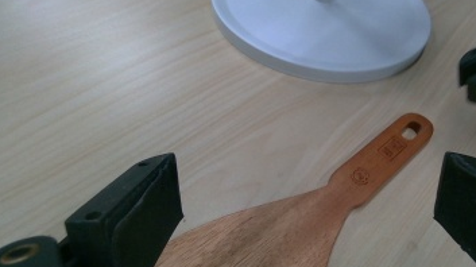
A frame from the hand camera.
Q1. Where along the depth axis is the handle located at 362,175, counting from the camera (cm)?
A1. 17.6 cm

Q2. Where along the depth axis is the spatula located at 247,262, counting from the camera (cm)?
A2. 14.8 cm

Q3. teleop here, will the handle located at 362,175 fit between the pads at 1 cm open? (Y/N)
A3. N

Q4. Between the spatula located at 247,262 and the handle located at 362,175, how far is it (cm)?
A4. 8.3 cm

